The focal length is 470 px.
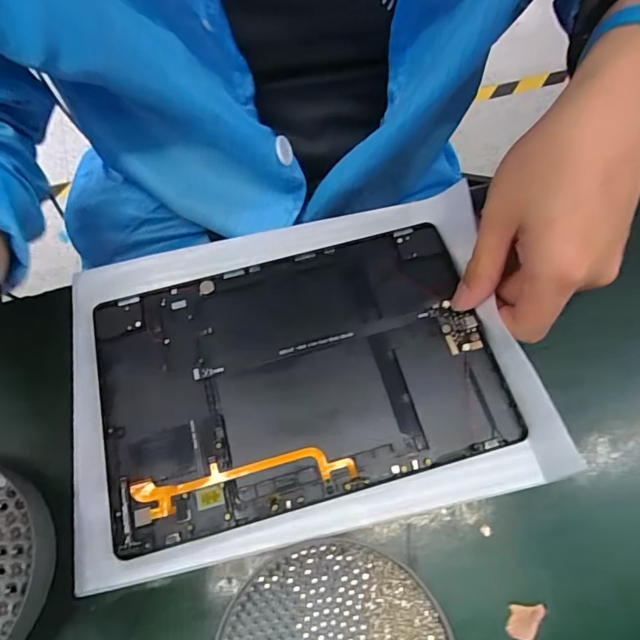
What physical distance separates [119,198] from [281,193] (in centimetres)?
15.3

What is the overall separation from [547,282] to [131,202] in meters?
0.344

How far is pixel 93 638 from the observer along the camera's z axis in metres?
0.240

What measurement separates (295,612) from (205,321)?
0.567 feet

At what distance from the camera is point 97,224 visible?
421 millimetres

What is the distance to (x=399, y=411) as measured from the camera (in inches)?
11.02

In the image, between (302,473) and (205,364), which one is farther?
(205,364)

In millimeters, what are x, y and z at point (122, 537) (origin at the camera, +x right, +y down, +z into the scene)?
(-106, 116, 251)

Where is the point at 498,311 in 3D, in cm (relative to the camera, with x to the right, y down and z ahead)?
(10.8, -0.5, 28.4)

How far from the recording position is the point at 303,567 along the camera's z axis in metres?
0.243

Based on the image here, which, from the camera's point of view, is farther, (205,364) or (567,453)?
(205,364)

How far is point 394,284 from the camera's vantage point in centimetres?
31.7

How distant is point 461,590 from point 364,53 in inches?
12.58

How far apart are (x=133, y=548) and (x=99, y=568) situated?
0.020 meters

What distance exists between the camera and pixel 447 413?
0.281 meters

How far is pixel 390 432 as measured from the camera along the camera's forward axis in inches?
10.80

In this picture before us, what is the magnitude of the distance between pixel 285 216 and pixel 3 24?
0.202 m

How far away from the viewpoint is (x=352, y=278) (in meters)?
0.318

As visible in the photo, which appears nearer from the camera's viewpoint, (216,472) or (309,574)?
(309,574)

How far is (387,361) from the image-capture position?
0.292 m

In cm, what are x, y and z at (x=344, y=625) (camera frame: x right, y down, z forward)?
(1.2, 15.1, 23.2)
